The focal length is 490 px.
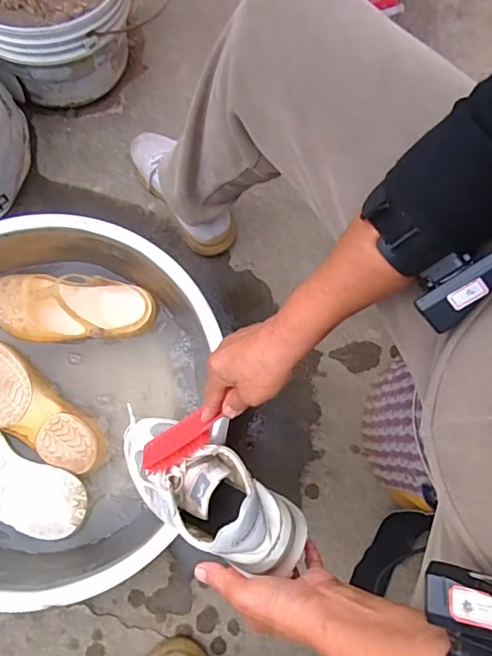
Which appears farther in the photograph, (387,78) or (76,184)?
(76,184)

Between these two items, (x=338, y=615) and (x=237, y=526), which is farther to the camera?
(x=237, y=526)

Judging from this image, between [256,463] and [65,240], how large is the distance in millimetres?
410

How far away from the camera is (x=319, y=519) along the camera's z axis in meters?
0.71

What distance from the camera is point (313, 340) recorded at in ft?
1.27

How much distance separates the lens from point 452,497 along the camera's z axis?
14.06 inches

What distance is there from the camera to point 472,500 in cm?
33.7

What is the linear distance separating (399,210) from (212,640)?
609 mm

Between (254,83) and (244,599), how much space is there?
0.41m

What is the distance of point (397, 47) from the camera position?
0.37 meters

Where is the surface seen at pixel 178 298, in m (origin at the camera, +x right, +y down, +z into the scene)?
(-0.090, -0.039, 0.643)

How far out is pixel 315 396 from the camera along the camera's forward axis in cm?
75.0

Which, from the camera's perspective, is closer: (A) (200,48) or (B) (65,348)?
(B) (65,348)

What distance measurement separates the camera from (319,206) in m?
0.43

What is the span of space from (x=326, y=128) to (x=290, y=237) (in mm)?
437

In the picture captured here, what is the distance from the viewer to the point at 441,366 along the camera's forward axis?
0.38 meters

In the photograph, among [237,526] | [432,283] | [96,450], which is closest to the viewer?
[432,283]

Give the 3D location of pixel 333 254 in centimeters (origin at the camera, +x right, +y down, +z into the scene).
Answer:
(6.5, -5.6, 37.5)

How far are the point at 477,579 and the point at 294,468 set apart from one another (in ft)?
1.33

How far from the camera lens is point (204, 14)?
2.967ft

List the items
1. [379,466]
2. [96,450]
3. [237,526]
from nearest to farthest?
1. [237,526]
2. [96,450]
3. [379,466]

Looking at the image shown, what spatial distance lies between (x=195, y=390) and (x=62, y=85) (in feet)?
1.75

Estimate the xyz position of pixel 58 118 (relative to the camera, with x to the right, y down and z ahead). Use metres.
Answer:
(-0.329, -0.368, 0.830)
